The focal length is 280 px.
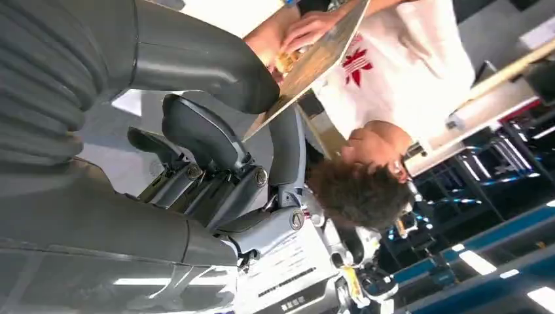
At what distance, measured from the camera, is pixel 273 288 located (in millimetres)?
7069

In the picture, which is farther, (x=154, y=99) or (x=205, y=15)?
(x=154, y=99)

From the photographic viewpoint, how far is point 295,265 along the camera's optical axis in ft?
22.797

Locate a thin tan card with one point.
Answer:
[307,68]

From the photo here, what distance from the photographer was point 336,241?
176.5cm

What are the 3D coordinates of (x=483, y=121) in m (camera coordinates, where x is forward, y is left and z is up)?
(2.448, -1.799, 0.332)

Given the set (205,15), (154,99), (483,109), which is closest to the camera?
(205,15)

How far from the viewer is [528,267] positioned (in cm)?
303.8

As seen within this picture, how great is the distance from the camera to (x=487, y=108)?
8.034 ft

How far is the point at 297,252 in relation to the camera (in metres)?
6.972

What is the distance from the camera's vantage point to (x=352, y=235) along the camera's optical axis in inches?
71.88

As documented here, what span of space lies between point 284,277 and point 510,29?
6450 millimetres

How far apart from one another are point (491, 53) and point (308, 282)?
5956 mm

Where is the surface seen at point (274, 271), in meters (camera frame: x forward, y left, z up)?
(7.156, 0.085, -2.852)

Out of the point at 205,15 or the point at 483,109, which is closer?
the point at 205,15

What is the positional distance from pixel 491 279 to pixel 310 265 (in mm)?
4158

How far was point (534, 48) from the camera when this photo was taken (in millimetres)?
2062

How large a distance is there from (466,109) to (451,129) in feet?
0.704
